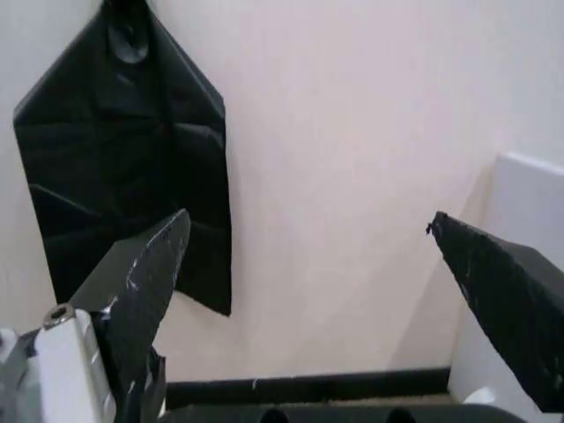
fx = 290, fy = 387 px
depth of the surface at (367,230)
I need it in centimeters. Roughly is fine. 53 centimeters
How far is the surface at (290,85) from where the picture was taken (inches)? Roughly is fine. 18 inches
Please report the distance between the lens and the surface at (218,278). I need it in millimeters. 472 millimeters
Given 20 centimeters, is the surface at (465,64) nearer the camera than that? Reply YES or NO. NO
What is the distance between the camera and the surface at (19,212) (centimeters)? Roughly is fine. 47 centimeters
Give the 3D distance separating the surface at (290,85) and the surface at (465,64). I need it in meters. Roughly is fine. 0.30 meters
